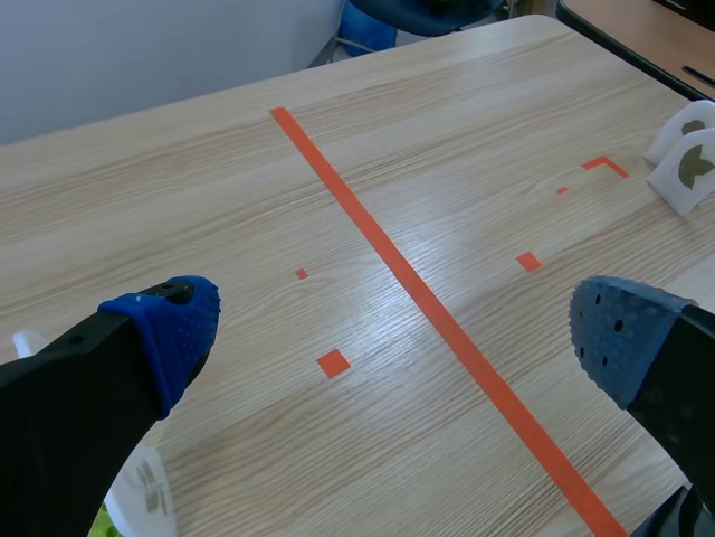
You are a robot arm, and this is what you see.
Out of the spot at column 393, row 319 and the spot at column 611, row 106, closest to the camera is the spot at column 393, row 319.
The distance from the camera to the spot at column 3, row 153 is 447 millimeters.
The spot at column 410, row 519 and the spot at column 218, row 105 are 480 millimeters apart.
As the crow flies, the spot at column 611, row 106 to the spot at column 650, row 235 is 237 millimeters.
The direct distance between the spot at column 3, row 153 and the spot at column 393, row 319 works out to 434 millimeters.
Between the spot at column 410, row 519 and the spot at column 650, row 235, the lens is nearest to the spot at column 410, row 519.
Out of the spot at column 218, row 105 and the spot at column 497, row 444, closest to the camera is the spot at column 497, row 444.
